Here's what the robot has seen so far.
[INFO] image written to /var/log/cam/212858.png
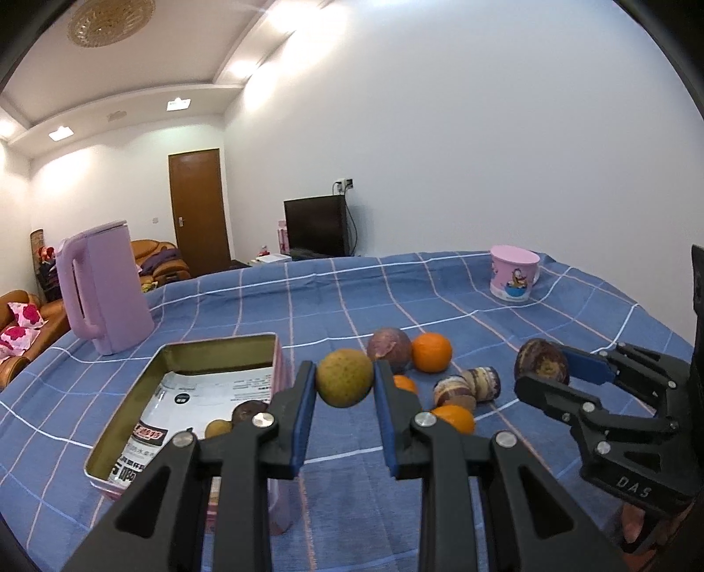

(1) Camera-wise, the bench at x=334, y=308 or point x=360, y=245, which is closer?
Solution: The bench at x=334, y=308.
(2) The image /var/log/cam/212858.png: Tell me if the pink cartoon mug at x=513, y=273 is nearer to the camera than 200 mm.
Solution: Nope.
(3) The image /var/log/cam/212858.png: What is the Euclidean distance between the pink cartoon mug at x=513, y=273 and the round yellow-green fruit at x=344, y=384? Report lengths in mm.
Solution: 432 mm.
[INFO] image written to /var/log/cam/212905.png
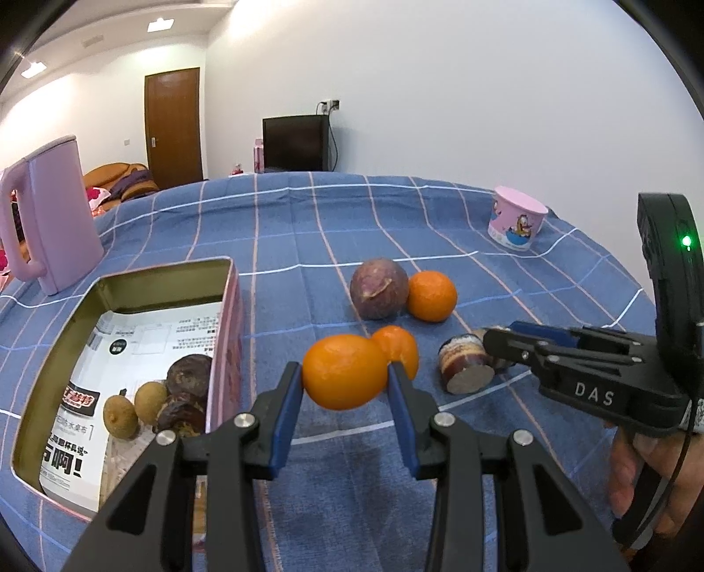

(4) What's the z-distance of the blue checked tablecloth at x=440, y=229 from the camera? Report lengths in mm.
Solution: 398 mm.
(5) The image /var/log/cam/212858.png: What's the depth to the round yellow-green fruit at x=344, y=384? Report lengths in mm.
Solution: 106 mm.
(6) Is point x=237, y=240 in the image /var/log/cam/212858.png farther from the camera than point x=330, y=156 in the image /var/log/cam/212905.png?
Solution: Yep.
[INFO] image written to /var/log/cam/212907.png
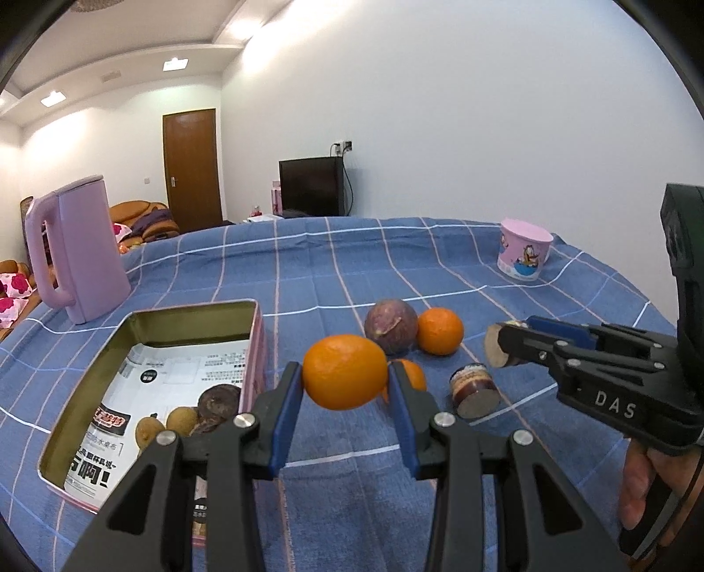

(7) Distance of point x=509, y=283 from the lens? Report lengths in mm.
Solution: 371 mm.
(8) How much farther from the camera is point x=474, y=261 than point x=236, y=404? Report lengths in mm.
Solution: 289 mm.
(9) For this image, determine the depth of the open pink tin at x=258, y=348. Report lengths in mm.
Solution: 189 mm.
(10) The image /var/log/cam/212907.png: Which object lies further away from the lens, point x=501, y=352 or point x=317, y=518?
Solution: Point x=501, y=352.
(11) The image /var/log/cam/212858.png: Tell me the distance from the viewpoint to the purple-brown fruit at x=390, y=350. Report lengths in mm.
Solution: 255 mm.
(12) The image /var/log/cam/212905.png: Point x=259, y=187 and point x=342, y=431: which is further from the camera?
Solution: Point x=259, y=187.
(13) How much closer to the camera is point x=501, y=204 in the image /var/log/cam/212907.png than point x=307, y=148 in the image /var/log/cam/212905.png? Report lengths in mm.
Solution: 540 mm.
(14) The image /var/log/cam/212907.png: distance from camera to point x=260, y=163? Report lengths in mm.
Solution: 2589 mm.
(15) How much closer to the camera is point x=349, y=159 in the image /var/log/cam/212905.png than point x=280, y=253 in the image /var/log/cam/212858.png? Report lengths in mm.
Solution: 1050 mm.
